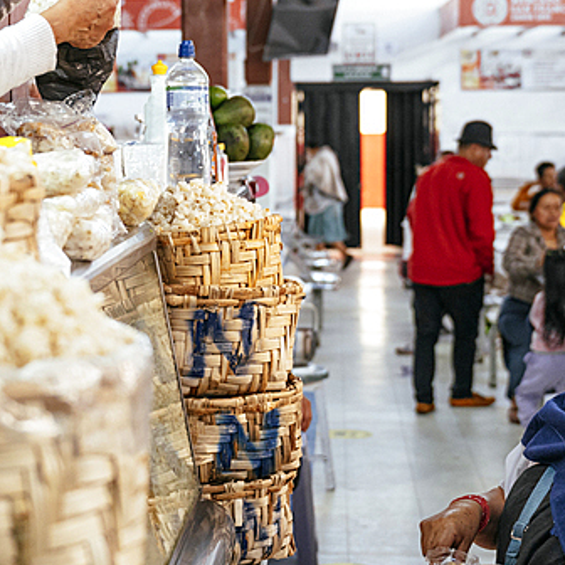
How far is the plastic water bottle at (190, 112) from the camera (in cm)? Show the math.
Opposite edges: (189, 40), (192, 179)
Actual span ≈ 37.8 cm
Span in the image = √((192 - 189)² + (179 - 40)²) = 139 px
Focal length ≈ 1270 px
Depth = focal length × actual span / span in the image = 1270 × 37.8 / 139 = 345.4 cm
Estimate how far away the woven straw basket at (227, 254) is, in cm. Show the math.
Opposite edges: (159, 263), (282, 249)
Actual span ≈ 24.4 cm
Span in the image = √((282 - 159)² + (263 - 249)²) = 124 px
Depth = focal length × actual span / span in the image = 1270 × 24.4 / 124 = 249.9 cm
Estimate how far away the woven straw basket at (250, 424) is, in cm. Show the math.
Opposite edges: (191, 445), (300, 424)
Actual span ≈ 22.6 cm
Span in the image = √((300 - 191)² + (445 - 424)²) = 111 px
Depth = focal length × actual span / span in the image = 1270 × 22.6 / 111 = 258.6 cm
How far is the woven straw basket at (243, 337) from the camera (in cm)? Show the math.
Opposite edges: (165, 295), (304, 294)
Actual span ≈ 27.7 cm
Span in the image = √((304 - 165)² + (295 - 294)²) = 139 px
Depth = focal length × actual span / span in the image = 1270 × 27.7 / 139 = 253.1 cm
